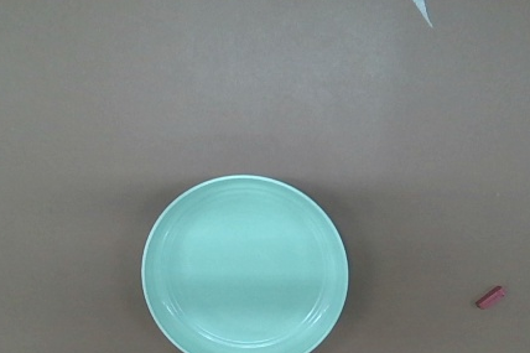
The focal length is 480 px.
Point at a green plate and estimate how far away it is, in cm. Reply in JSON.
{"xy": [244, 270], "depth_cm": 47.8}
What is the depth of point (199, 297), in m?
0.486
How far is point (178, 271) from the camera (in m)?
0.480
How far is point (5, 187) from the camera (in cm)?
47.5
